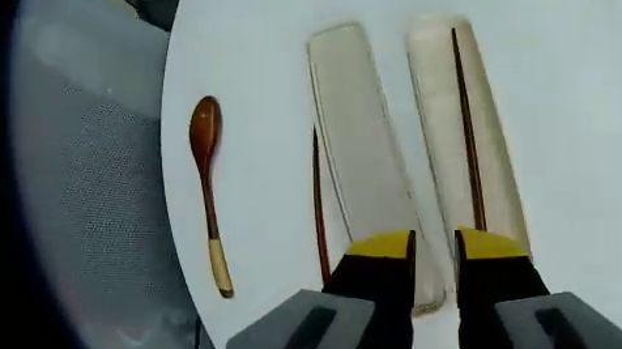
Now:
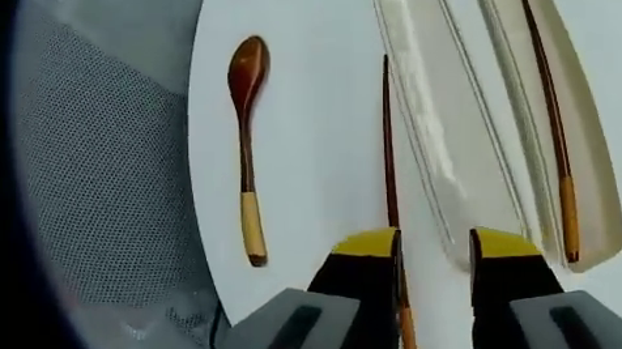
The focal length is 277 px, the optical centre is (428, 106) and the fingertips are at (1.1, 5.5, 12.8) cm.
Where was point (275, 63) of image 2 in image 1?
[226, 123]
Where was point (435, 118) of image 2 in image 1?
[358, 188]
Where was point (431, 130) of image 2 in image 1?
[354, 197]
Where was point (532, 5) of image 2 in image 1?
[462, 65]
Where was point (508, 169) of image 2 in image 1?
[422, 228]
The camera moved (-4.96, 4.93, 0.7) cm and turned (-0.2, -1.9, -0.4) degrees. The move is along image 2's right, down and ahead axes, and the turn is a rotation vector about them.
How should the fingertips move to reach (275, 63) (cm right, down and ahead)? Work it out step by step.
Same point in image 1: (226, 123)
Lens distortion: too large to triangulate
Estimated depth: about 19.6 cm
Right of the camera: about -12.4 cm
Down from the camera: about -3.5 cm
Offset = (right, down, depth) - fingertips = (-12.4, -3.5, 19.6) - (1.1, 5.5, 12.8) = (-13.5, -9.0, 6.8) cm
If I closed now, would that point be between the fingertips? no
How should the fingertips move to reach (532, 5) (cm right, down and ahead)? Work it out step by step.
Same point in image 1: (462, 65)
Lens distortion: too large to triangulate
Estimated depth: about 20.0 cm
Right of the camera: about 8.3 cm
Down from the camera: about -8.1 cm
Offset = (right, down, depth) - fingertips = (8.3, -8.1, 20.0) - (1.1, 5.5, 12.8) = (7.2, -13.6, 7.2) cm
If I closed now, would that point be between the fingertips? no
